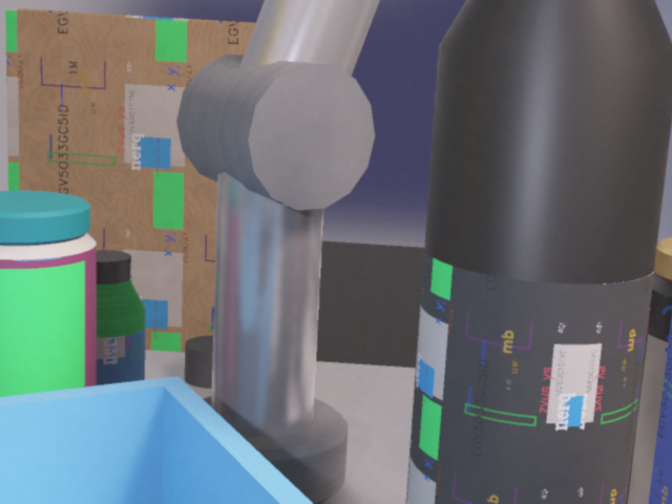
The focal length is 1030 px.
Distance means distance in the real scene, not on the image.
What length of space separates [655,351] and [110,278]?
296 mm

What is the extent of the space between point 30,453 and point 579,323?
238mm

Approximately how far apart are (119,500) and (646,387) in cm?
24.9

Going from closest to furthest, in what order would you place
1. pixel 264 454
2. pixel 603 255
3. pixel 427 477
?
pixel 603 255
pixel 427 477
pixel 264 454

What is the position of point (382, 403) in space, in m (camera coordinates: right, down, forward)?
(0.030, 0.099, 0.667)

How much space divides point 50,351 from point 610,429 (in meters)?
0.252

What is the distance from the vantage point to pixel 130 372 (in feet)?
1.934

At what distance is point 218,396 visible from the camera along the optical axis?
20.49 inches

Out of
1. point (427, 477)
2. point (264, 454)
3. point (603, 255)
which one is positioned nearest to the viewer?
point (603, 255)

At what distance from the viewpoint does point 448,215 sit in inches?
14.61

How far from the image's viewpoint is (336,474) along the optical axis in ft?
1.717

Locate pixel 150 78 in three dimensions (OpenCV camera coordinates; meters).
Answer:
(-0.369, -0.347, 2.064)

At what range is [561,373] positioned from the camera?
14.18 inches

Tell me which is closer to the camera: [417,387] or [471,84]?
[471,84]

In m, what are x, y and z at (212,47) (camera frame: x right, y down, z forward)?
(-0.244, -0.404, 2.043)

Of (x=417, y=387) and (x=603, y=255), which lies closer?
(x=603, y=255)

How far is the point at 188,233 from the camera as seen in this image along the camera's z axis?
2.126 metres

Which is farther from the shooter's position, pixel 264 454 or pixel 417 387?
pixel 264 454

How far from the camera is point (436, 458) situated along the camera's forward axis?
388 mm

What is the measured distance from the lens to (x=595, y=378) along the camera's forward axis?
1.194 feet

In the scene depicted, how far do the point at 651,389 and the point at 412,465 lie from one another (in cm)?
14.0

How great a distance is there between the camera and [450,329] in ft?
1.229

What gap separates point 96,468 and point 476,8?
25.7 cm
